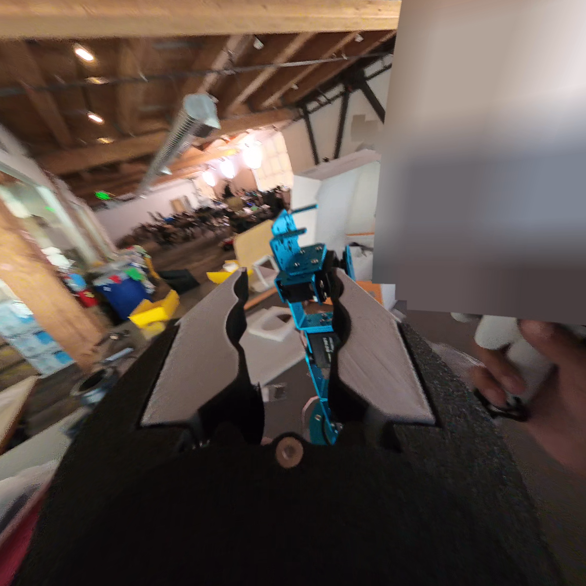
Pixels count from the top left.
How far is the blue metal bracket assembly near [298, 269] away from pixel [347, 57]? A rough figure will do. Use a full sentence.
The direct distance between the blue metal bracket assembly near [298, 269] and pixel [347, 57] works out to 6.6 meters.
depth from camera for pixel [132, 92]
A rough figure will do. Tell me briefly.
Pixel [132, 92] is at a depth of 3.9 meters.
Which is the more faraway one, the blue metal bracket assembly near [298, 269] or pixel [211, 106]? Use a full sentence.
Ranking the blue metal bracket assembly near [298, 269] and pixel [211, 106] by depth, the farther comes out as pixel [211, 106].
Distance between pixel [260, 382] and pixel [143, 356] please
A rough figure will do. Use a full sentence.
The vector from pixel [260, 382] to pixel [143, 356] has a length of 0.5 meters.
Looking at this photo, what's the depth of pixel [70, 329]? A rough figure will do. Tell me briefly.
Pixel [70, 329] appears at a camera distance of 2.1 meters.
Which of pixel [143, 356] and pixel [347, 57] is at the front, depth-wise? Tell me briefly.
Depth-wise, of pixel [143, 356] and pixel [347, 57], the nearer is pixel [143, 356].
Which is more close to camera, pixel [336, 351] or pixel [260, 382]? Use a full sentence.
Out of pixel [336, 351] and pixel [260, 382], closest to the camera is pixel [336, 351].
